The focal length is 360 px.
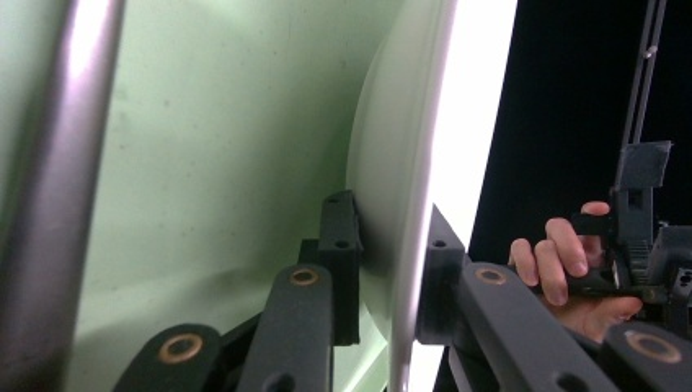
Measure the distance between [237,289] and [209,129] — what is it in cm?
4.4

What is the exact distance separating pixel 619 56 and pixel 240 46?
1.001 metres

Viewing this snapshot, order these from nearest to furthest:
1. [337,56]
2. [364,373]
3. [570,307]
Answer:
1. [337,56]
2. [364,373]
3. [570,307]

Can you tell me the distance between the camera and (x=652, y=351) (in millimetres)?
52

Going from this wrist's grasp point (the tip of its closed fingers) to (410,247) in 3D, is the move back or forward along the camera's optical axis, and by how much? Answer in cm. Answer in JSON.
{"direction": "back", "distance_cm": 4.3}

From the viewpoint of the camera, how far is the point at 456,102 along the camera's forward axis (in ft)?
0.645

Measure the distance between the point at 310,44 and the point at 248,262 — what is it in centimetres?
6.8

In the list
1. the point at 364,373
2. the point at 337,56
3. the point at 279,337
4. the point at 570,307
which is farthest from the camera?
the point at 570,307

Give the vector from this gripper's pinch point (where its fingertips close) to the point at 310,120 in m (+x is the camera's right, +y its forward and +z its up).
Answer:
(-0.021, 0.003, 0.033)

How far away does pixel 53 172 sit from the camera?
4.8 cm

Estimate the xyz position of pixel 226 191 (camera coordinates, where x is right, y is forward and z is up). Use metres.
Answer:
(-0.029, 0.086, 0.001)

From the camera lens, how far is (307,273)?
0.242 ft

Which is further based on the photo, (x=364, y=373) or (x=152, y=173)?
(x=364, y=373)

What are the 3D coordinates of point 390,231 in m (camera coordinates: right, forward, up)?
(0.010, 0.082, -0.008)

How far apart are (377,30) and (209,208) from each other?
113 mm

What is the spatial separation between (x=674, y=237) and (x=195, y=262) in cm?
23.1

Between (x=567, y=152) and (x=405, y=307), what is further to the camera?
(x=567, y=152)

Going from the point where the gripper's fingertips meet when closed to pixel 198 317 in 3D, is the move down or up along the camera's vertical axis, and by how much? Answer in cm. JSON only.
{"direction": "down", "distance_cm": 2.2}

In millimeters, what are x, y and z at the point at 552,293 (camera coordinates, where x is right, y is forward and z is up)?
(164, 280, -77)

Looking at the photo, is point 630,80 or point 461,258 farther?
point 630,80

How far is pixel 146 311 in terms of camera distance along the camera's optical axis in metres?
0.070

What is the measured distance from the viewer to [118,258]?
0.207 ft

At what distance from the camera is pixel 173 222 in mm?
73

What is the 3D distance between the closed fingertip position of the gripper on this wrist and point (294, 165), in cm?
3.1

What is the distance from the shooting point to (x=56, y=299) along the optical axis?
51 mm

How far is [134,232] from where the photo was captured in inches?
2.56

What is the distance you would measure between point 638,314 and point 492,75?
187mm
